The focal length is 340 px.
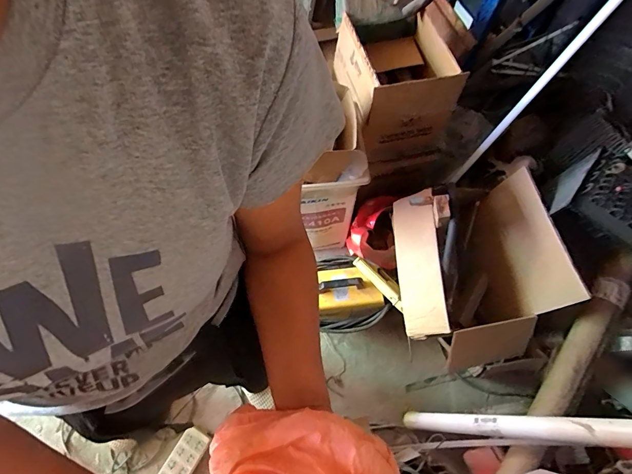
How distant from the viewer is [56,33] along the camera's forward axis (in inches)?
5.14

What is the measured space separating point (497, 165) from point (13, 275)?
144.3cm

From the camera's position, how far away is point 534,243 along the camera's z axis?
99.7cm

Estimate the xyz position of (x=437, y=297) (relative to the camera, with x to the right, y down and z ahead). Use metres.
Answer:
(0.337, 0.167, 0.953)

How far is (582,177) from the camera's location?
96.2 centimetres

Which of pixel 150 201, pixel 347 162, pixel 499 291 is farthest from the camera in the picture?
pixel 499 291

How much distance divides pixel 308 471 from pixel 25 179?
0.300 m

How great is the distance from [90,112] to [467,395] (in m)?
1.283

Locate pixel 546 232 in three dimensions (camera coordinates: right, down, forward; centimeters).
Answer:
(64.7, -1.2, 96.7)

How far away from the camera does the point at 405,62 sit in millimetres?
1186

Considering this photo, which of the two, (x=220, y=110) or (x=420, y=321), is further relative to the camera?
(x=420, y=321)

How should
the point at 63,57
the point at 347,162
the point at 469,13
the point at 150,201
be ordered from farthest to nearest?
the point at 469,13
the point at 347,162
the point at 150,201
the point at 63,57

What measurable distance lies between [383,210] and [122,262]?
1.102m

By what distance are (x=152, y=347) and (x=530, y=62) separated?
188.0 centimetres

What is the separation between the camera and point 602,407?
94.2 cm

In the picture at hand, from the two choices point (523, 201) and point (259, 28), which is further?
point (523, 201)

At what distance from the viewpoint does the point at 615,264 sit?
3.411 feet

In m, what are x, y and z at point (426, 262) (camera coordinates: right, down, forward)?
(0.323, 0.076, 1.004)

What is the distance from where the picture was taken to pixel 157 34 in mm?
153

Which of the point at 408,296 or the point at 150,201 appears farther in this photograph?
the point at 408,296

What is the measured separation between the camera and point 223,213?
213 mm

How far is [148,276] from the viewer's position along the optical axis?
214 mm

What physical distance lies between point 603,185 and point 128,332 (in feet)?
3.806
